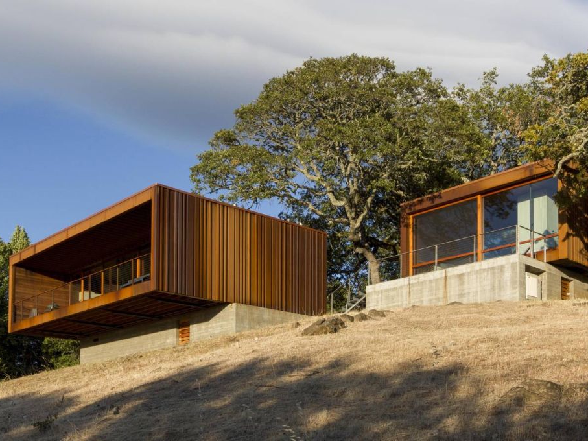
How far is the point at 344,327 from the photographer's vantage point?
21.6 metres

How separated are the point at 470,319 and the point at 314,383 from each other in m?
7.07

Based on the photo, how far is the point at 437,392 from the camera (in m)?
13.9

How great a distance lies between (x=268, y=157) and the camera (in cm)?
3545

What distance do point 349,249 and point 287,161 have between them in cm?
580

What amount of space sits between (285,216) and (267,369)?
74.0 feet

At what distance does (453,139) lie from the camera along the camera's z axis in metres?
35.3

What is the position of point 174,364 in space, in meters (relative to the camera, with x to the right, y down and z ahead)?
(-2.81, 3.37, 20.53)

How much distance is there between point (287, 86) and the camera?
119ft

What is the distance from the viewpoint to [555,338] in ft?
56.3

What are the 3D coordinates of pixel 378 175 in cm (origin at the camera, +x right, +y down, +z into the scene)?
(344, -184, 3609)

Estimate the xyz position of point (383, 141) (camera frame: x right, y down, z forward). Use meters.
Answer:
(3.43, -3.02, 33.93)

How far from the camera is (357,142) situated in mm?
34498

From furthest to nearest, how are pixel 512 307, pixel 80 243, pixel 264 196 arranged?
1. pixel 264 196
2. pixel 80 243
3. pixel 512 307

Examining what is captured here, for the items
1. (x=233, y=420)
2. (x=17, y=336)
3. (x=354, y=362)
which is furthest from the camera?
(x=17, y=336)

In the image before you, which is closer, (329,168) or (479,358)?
(479,358)

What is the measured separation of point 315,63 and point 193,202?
1274cm

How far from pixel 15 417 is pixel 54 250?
544 inches

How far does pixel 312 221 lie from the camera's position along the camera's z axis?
3879 centimetres

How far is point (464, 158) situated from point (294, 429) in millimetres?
24833

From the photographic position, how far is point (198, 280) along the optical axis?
83.8ft

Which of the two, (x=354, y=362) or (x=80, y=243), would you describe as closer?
(x=354, y=362)

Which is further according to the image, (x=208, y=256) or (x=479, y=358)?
(x=208, y=256)
